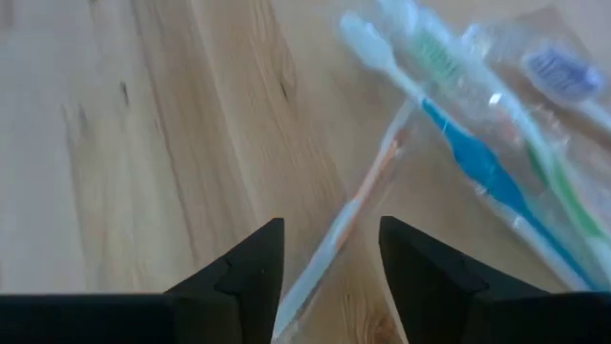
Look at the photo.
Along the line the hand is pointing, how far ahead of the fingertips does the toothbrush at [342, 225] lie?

2.7 centimetres

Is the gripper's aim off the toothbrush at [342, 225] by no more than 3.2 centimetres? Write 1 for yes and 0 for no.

1

